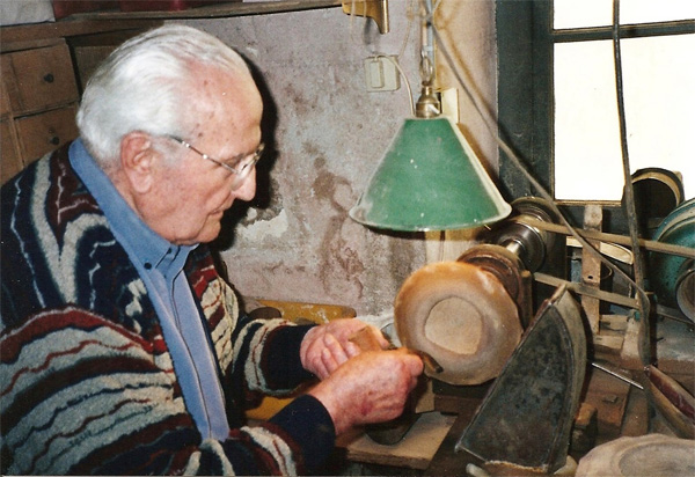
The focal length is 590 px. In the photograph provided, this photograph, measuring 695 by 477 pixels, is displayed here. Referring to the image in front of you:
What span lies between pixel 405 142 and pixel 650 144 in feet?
5.77

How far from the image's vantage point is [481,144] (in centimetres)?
264

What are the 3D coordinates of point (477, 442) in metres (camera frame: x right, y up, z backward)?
(0.37, -0.57, -1.66)

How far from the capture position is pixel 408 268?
252 centimetres

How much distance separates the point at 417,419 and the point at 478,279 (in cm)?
64

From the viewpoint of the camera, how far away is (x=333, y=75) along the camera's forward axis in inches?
95.3

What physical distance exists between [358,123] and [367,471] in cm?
140

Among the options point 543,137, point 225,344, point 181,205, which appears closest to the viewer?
point 181,205

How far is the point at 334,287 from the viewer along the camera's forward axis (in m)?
2.71

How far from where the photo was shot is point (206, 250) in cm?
180

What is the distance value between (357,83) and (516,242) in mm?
888

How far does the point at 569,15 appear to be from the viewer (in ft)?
8.58

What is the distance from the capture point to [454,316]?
1.94 m

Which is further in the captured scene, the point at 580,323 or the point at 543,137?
the point at 543,137

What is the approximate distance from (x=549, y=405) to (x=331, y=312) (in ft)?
4.22

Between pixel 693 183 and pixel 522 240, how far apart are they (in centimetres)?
97

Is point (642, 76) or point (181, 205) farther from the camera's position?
point (642, 76)

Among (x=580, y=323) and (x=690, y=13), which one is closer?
(x=580, y=323)

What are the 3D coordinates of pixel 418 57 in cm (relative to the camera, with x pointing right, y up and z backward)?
(26, 67, -220)

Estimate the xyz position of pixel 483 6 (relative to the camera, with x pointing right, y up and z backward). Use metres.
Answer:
(0.60, 1.02, -2.60)

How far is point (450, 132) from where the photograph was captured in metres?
1.34

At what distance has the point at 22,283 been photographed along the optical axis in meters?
1.24

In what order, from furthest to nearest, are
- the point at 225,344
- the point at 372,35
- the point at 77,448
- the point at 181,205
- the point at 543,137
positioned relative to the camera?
the point at 543,137 → the point at 372,35 → the point at 225,344 → the point at 181,205 → the point at 77,448
